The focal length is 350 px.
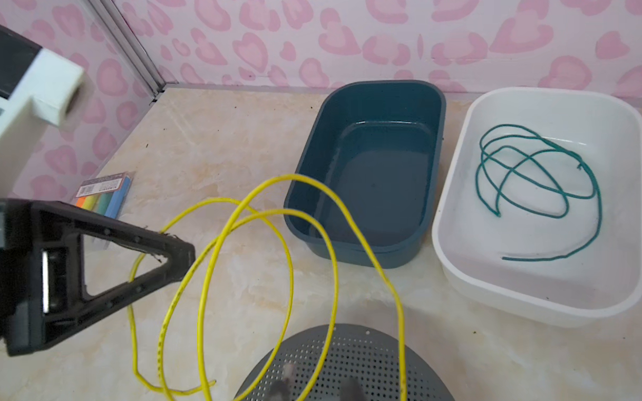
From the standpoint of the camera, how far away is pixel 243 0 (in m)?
0.57

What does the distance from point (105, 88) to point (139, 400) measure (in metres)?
0.59

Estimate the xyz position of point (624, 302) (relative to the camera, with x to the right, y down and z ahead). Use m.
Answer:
(0.229, 0.072, 0.274)

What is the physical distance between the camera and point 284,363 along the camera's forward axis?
307mm

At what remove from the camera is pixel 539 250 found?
37.3 cm

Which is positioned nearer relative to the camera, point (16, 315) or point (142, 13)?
point (16, 315)

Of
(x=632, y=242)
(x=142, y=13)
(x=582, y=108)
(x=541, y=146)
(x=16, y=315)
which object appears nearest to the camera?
(x=16, y=315)

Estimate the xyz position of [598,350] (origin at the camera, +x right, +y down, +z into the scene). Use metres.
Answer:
(0.243, 0.123, 0.317)

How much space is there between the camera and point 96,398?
0.41 metres

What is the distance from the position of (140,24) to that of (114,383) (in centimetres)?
61.7

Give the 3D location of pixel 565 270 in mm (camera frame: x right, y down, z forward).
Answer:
(241, 65, 356)

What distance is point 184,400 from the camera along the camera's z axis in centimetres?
38.0

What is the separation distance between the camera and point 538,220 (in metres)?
0.39

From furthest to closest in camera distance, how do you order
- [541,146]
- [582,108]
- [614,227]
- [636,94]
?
1. [636,94]
2. [541,146]
3. [582,108]
4. [614,227]

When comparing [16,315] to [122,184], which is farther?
[122,184]

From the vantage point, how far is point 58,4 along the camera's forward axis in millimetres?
622

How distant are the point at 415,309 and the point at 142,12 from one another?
27.47 inches

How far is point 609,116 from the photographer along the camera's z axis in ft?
1.26

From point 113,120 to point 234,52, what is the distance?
31.2 centimetres

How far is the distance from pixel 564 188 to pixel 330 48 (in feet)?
1.26

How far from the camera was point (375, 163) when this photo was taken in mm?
492

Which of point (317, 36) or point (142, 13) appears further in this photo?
point (142, 13)

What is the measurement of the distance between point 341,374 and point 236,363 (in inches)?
5.89
